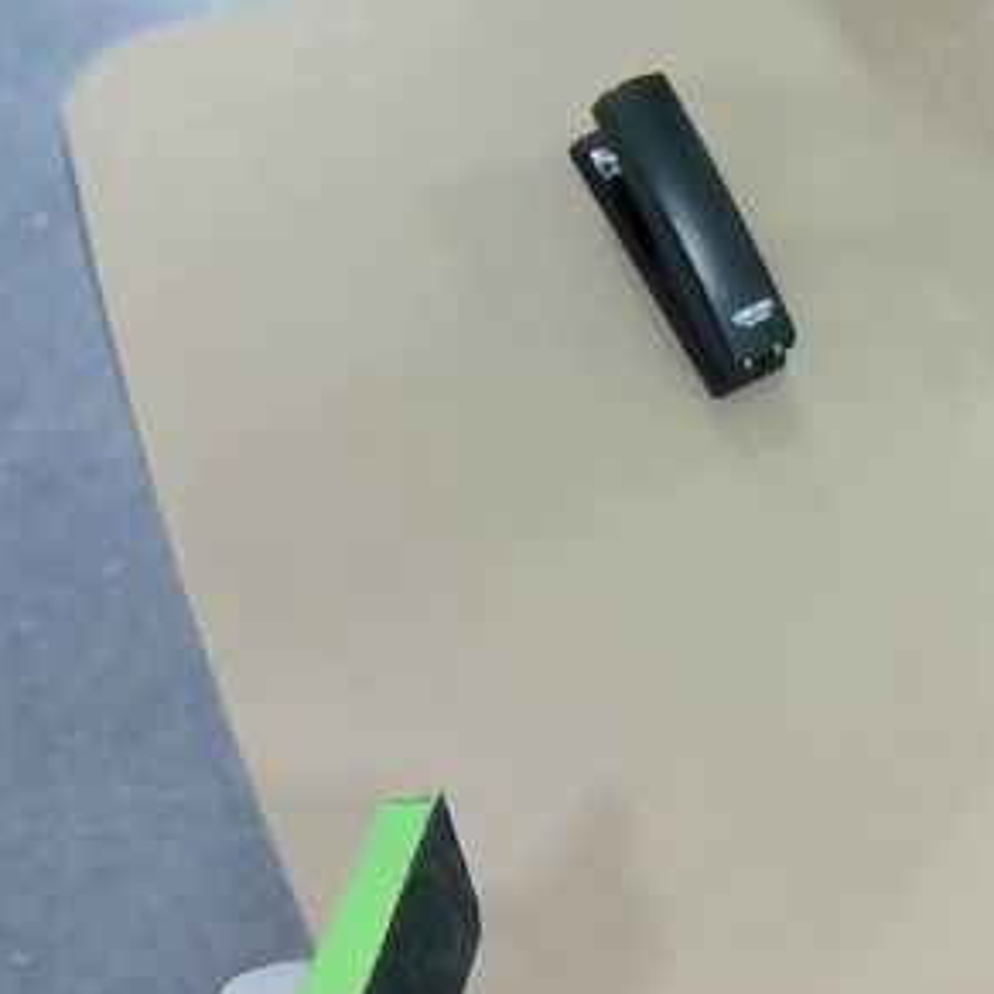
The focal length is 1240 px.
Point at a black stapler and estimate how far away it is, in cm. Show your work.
Pixel: (643, 158)
Edge pixels: (606, 92), (761, 377)
Span in the image = sqrt((761 - 606)^2 + (377 - 92)^2) = 324 px
Real span ≈ 11.9 cm
Depth = focal length * real span / span in the image = 1240 * 11.9 / 324 = 45.5 cm
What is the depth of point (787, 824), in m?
0.426
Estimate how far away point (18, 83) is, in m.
1.443
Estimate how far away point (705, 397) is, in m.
0.468
